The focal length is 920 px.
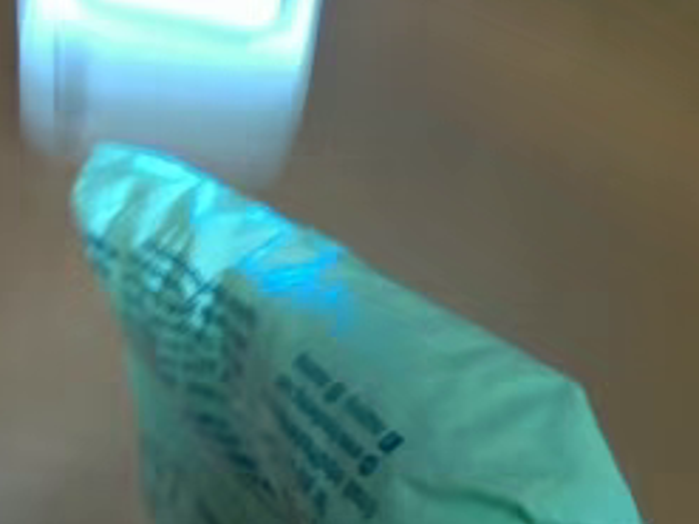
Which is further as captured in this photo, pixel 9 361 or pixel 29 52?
pixel 29 52

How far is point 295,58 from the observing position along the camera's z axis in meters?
0.32

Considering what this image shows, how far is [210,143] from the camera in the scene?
1.078ft

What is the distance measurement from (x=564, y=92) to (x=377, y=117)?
0.264 feet

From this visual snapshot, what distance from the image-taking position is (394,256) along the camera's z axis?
0.33 metres

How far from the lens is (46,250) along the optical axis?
1.007ft

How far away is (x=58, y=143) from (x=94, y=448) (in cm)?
10.3

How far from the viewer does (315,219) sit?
1.077ft

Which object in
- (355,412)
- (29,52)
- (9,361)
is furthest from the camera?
(29,52)

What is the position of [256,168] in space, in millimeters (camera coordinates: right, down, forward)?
(-32, -33, 329)

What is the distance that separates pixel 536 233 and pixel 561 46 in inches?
3.31

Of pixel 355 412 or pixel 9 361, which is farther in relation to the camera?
pixel 9 361

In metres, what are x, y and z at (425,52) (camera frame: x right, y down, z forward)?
(0.031, -0.082, 0.358)

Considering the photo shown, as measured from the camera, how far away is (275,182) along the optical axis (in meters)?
0.33

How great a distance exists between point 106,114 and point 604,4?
20.9cm

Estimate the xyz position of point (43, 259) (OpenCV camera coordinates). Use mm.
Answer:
(-98, -1, 306)

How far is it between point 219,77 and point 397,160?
0.234 ft

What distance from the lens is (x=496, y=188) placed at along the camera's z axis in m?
0.35

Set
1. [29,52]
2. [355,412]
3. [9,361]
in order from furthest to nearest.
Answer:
[29,52] > [9,361] > [355,412]

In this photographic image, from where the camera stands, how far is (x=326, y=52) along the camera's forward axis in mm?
349

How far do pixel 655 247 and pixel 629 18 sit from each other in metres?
0.10

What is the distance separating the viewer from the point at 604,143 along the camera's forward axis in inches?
14.29
